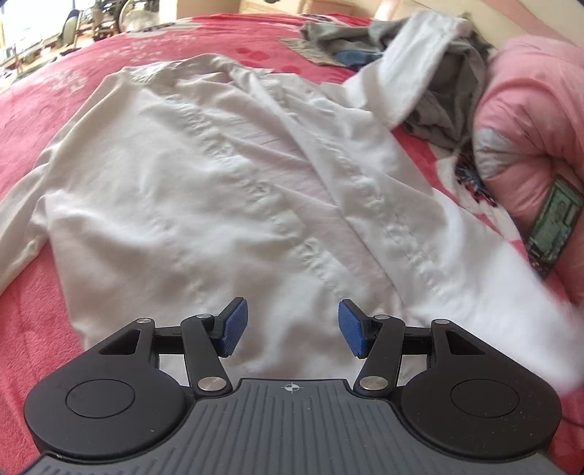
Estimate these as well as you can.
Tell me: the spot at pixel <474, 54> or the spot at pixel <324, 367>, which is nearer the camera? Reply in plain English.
The spot at pixel <324, 367> is closest.
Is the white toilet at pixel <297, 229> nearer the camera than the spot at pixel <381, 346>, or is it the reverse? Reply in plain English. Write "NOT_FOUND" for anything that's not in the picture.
NOT_FOUND
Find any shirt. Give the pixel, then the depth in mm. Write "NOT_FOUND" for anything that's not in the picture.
<190, 190>, 223 mm
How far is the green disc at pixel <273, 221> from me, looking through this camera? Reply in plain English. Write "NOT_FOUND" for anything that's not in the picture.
NOT_FOUND
